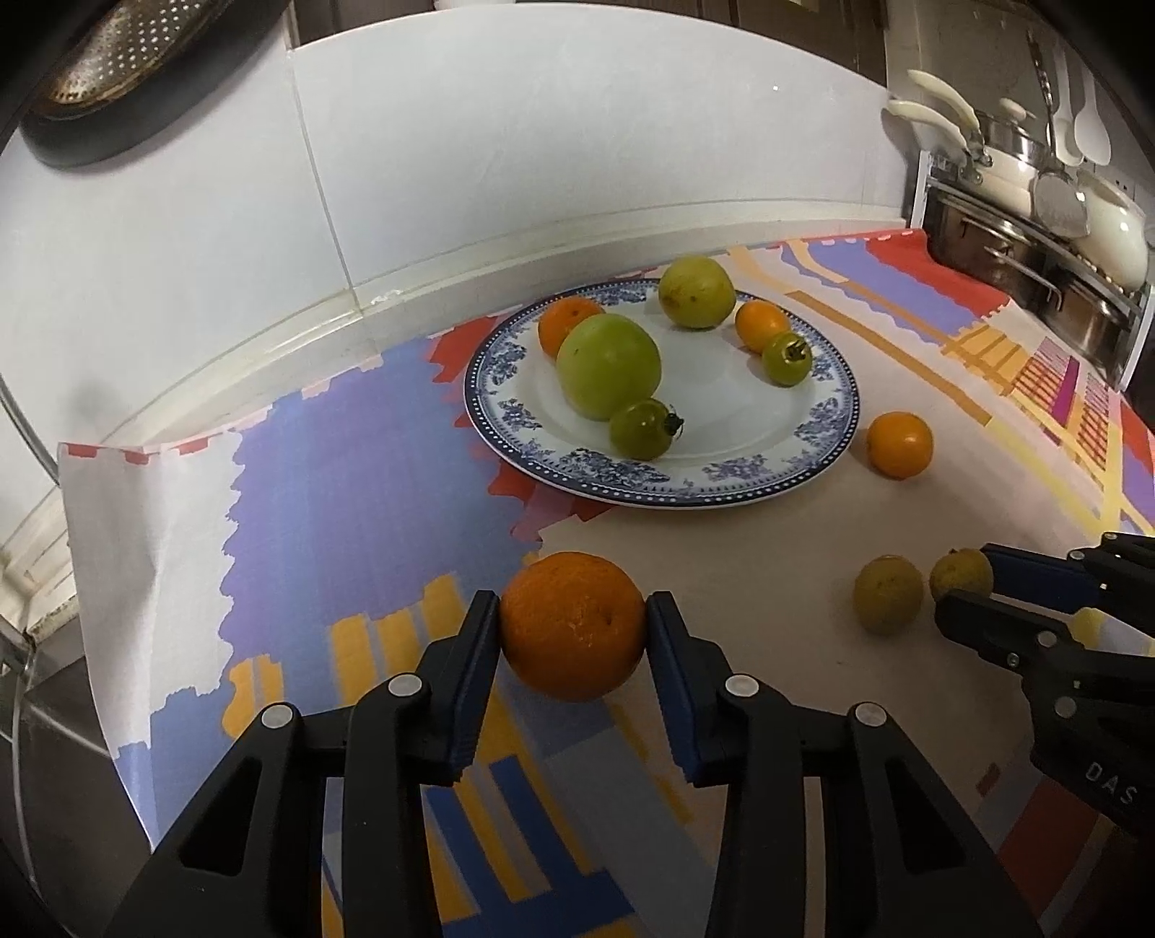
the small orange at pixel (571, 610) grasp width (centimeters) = 3.5
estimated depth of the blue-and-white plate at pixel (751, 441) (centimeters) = 18.9
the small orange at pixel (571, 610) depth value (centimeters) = 9.8
